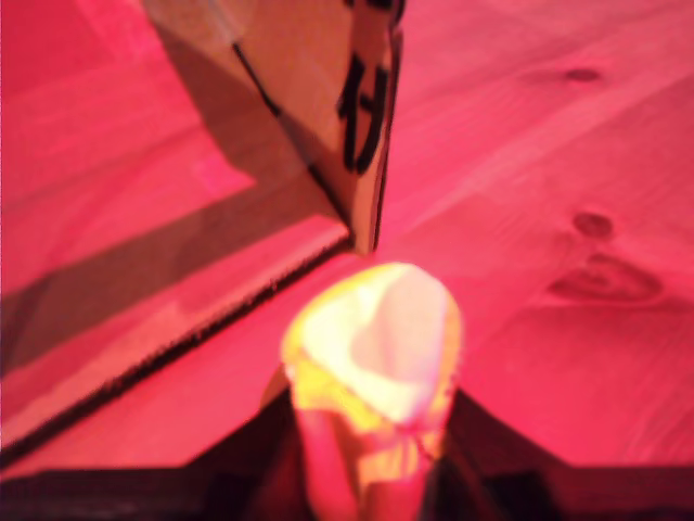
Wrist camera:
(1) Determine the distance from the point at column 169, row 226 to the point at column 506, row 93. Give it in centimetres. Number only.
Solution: 16.5
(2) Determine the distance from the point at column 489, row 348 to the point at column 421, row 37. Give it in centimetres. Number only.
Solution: 18.5
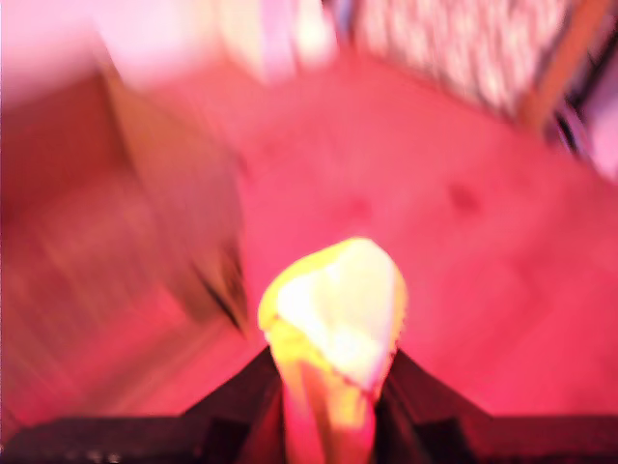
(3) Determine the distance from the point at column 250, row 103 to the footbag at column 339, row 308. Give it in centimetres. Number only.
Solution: 46.4
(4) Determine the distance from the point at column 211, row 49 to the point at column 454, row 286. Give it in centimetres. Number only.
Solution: 44.8
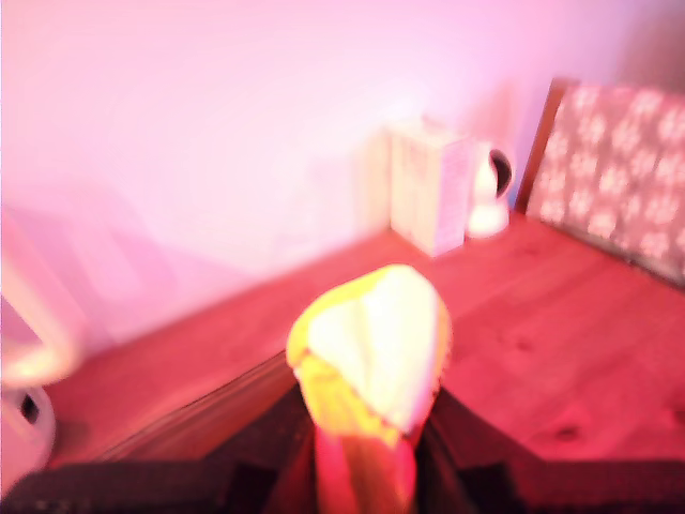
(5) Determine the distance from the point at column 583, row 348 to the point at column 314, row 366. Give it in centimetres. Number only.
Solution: 41.7
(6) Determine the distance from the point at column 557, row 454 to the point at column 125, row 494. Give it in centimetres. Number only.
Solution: 38.0
